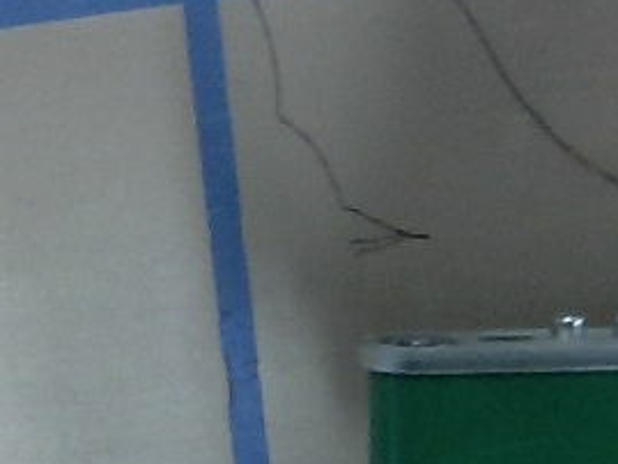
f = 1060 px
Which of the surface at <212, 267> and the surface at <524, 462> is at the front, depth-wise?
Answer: The surface at <524, 462>
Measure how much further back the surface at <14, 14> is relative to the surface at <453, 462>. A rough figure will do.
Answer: 67 millimetres
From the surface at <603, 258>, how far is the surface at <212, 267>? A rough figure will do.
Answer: 110 millimetres
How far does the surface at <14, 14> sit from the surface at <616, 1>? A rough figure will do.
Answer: 168 millimetres
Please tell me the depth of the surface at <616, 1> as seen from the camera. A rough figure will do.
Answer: 304 millimetres
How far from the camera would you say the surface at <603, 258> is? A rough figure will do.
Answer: 306 millimetres
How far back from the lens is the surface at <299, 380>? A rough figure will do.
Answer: 305 millimetres
